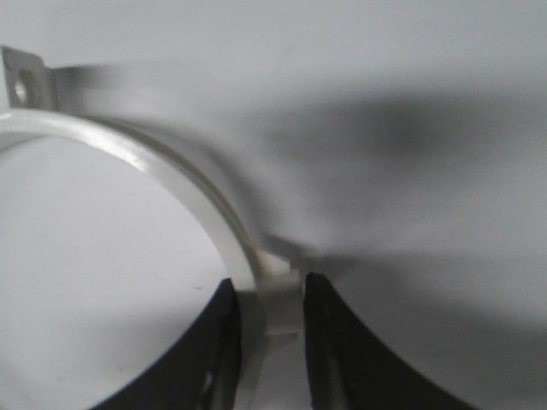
Is the point at (474, 168) further back in the scene than the point at (142, 153)?
[A] Yes
[B] No
Answer:
A
Find the distance between the point at (238, 57) and the camera.
[A] 13 cm
[B] 18 cm
Answer:
A
I'd like the distance from the camera to the point at (202, 168).
[A] 6 cm
[B] 20 cm
[C] 9 cm
[D] 13 cm
Answer:
D
Checking: how far is the point at (202, 168) from the point at (366, 47)?
[A] 6 cm
[B] 9 cm
[C] 13 cm
Answer:
A
distance from camera to the point at (199, 85)?
[A] 13 cm
[B] 28 cm
[C] 3 cm
[D] 6 cm
Answer:
A
What's the distance from my viewpoint to the point at (291, 169)?
[A] 13 cm
[B] 26 cm
Answer:
A
What distance is there between the point at (199, 85) and the point at (291, 169)?
Answer:
4 cm
Need depth of the point at (366, 47) from the camera.
[A] 13 cm
[B] 27 cm
[C] 57 cm
Answer:
A
